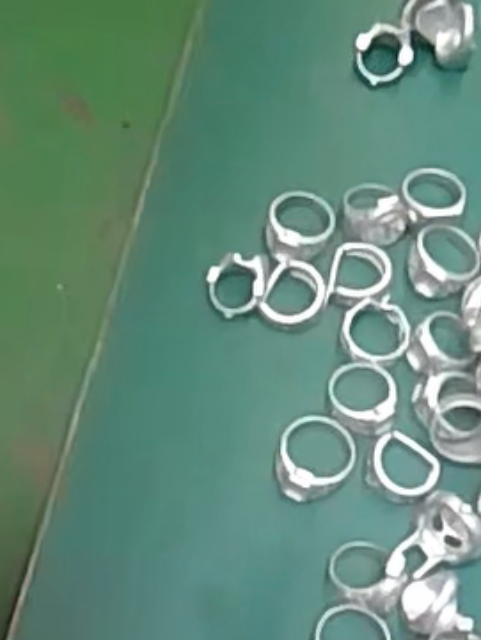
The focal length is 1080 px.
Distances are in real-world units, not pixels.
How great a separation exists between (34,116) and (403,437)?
3.237ft

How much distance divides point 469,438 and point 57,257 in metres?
0.868

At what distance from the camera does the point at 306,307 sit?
1.251 feet

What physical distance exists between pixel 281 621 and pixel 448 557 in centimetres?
5.7

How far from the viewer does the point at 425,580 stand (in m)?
0.341

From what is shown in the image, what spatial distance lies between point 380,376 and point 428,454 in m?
0.031

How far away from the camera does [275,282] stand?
38.6 centimetres

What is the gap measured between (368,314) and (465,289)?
34 millimetres

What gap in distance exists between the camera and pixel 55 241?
46.72 inches

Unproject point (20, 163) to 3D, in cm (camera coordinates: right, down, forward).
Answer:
(-24.8, -17.4, 122.8)

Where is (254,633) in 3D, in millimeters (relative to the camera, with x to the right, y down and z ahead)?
(5, 101, 341)

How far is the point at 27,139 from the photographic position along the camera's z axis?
125.0 cm

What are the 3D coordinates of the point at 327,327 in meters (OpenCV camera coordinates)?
(0.030, 0.003, 0.379)

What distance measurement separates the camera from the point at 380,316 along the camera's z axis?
381 mm

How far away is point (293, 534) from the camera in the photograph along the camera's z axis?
355 mm

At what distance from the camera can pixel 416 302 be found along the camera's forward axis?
385 mm

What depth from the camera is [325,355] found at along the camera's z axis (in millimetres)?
374
